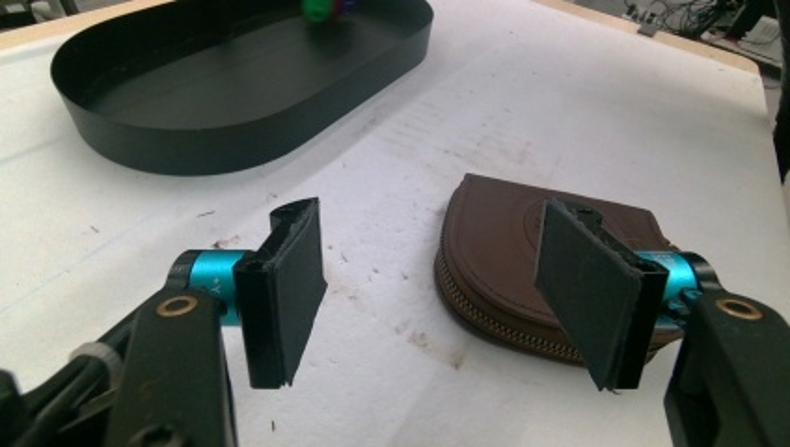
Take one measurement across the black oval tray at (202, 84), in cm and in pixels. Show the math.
Real size ≈ 19.9 cm
Edge pixels: (60, 91), (386, 84)
Size in pixels = √((386 − 60)² + (91 − 84)²) = 326 px
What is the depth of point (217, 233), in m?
0.194
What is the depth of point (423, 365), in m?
0.162
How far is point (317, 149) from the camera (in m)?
0.246
